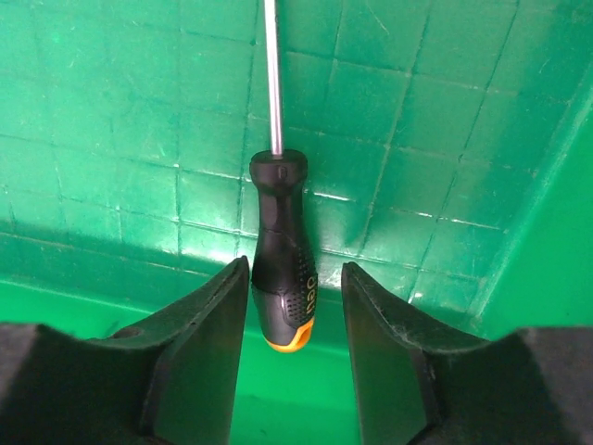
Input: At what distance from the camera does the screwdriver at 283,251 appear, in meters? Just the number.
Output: 0.136
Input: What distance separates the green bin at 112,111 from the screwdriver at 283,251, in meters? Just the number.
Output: 0.087
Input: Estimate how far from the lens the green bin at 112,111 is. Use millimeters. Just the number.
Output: 143
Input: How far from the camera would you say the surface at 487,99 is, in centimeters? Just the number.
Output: 12.6
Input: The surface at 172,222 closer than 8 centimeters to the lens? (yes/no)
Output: No
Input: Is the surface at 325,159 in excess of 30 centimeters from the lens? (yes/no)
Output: No
